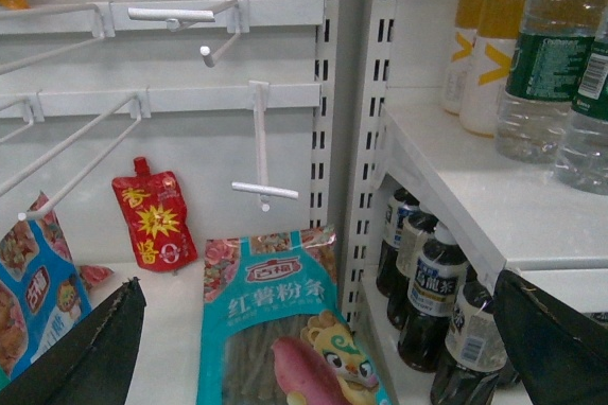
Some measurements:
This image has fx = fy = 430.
the red pouch grip opening: 8.9 centimetres
camera depth of the teal snack packet: 43.7 centimetres
camera depth of the red pouch: 61.5 centimetres
the red pouch distance from the teal snack packet: 29.5 centimetres
